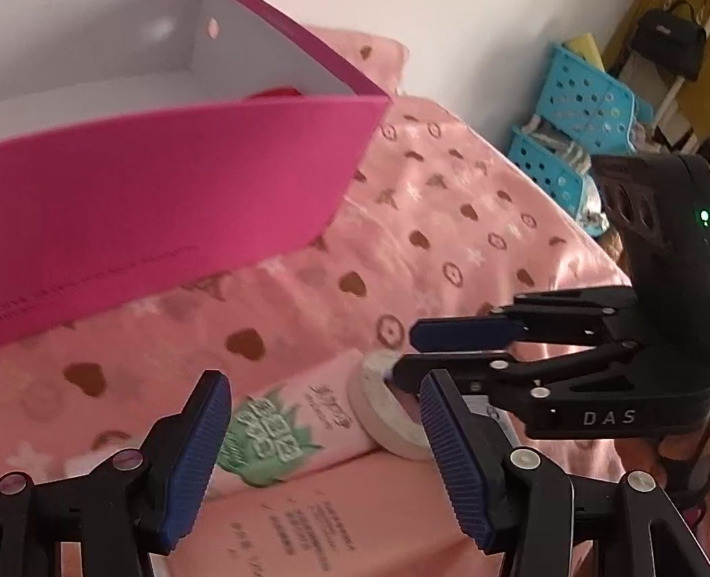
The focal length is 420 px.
Estimate depth: the surface at x=530, y=142.
=> Depth: 811 mm.
What's the depth of the surface at x=677, y=331 in this frame?
=> Looks like 139 mm.
Depth of the surface at x=189, y=113 from the viewer?
=> Somewhere near 126 mm.
Compare the surface at x=557, y=97 with the surface at x=57, y=49: which one is closer to the camera?
=> the surface at x=57, y=49
Which of the surface at x=488, y=563 or the surface at x=503, y=130 is the shorter distance from the camera?
=> The surface at x=488, y=563 is nearer.
Give an estimate of the distance between the surface at x=488, y=563 and the surface at x=189, y=113.
=> 228 mm or so.
Please determine how far apart the surface at x=503, y=130 and the surface at x=677, y=331 are.
=> I get 812 mm.
Give me the direct distance from the surface at x=557, y=97 to the surface at x=530, y=142.
=> Approximately 120 mm.
